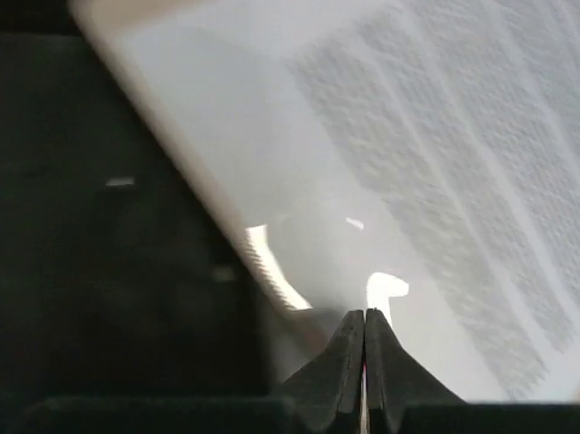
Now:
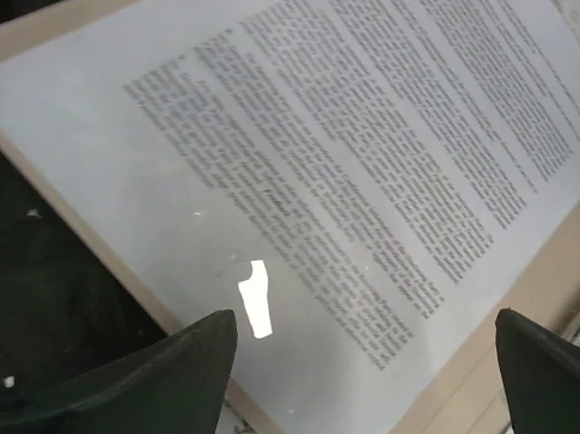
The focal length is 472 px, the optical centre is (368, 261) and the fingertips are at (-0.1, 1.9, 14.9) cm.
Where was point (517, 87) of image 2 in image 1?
out of view
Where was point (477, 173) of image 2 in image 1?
out of view
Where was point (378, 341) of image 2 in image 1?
[516, 375]
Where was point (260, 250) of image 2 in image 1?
[411, 266]
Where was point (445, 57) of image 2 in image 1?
out of view
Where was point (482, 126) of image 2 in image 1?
out of view
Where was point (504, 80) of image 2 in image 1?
out of view
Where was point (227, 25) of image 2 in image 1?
[392, 1]
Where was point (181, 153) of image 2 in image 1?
[338, 147]
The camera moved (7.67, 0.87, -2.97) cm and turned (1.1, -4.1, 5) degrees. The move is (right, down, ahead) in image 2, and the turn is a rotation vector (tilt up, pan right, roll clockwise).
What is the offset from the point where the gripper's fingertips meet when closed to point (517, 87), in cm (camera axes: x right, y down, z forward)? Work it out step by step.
Same point in image 1: out of view, so can't triangulate
Depth by eye ≈ 28.4 cm
Right of the camera = (x − centre x) × depth ÷ focal length = (517 − 368) × 28.4 ÷ 472 = 9.0 cm
Down from the camera = (y − centre y) × depth ÷ focal length = (87 − 261) × 28.4 ÷ 472 = -10.5 cm
Offset = (right, down, depth) − fingertips = (9.0, -10.5, 28.4) − (-0.1, 1.9, 14.9) = (9.1, -12.4, 13.5) cm
Would closing now pinch that exact spot? no
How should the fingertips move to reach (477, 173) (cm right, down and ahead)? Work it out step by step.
Same point in image 1: out of view, so can't triangulate
Depth by eye ≈ 26.3 cm
Right of the camera = (x − centre x) × depth ÷ focal length = (477 − 368) × 26.3 ÷ 472 = 6.1 cm
Down from the camera = (y − centre y) × depth ÷ focal length = (173 − 261) × 26.3 ÷ 472 = -4.9 cm
Offset = (right, down, depth) − fingertips = (6.1, -4.9, 26.3) − (-0.1, 1.9, 14.9) = (6.2, -6.8, 11.4) cm
Would closing now pinch that exact spot? no
